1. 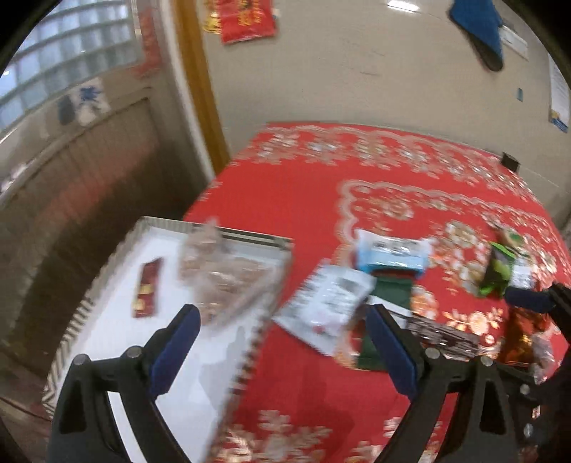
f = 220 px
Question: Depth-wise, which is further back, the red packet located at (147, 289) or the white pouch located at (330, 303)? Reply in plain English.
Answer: Probably the red packet.

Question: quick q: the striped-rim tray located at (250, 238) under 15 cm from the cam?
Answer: nope

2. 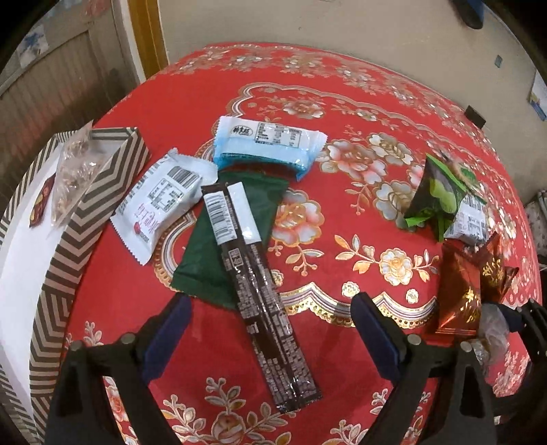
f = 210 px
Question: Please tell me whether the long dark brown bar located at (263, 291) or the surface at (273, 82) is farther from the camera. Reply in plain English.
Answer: The surface at (273, 82), by depth.

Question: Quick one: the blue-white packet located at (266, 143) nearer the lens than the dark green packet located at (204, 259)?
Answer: nope

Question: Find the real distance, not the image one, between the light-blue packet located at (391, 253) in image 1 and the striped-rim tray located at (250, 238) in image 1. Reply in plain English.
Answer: ~14.6 cm

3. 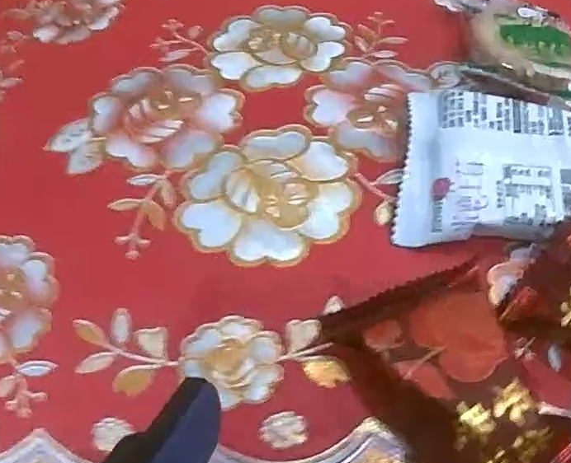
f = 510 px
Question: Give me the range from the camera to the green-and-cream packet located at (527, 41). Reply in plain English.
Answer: Looks like 18.4 cm.

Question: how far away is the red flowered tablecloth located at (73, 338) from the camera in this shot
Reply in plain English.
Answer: It's 15.2 cm away.

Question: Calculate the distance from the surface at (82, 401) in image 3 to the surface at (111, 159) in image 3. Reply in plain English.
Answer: Roughly 8.8 cm.

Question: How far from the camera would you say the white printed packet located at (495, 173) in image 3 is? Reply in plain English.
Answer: Depth: 15.6 cm.

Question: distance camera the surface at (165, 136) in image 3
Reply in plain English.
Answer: It's roughly 18.8 cm from the lens.

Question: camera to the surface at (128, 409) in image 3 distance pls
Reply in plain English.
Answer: 14.1 cm or so.

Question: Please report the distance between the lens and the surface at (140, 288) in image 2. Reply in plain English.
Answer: Its depth is about 11.8 cm.

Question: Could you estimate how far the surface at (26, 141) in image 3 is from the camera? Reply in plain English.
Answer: I'd say 19.0 cm.

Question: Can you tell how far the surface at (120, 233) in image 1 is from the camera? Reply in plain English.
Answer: It's roughly 37.9 cm from the lens.

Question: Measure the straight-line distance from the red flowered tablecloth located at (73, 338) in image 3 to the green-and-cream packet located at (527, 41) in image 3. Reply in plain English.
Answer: Just about 20.5 cm.

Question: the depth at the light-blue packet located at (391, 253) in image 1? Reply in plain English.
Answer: Depth: 20.1 cm.

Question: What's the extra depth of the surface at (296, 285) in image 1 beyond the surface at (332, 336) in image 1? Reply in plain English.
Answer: By about 5.3 cm.

